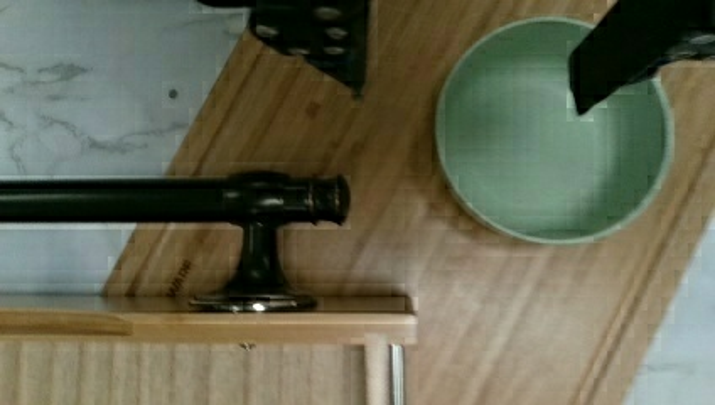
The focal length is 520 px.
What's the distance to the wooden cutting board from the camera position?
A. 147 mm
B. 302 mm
B
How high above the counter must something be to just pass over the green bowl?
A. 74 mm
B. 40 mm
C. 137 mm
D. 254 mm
A
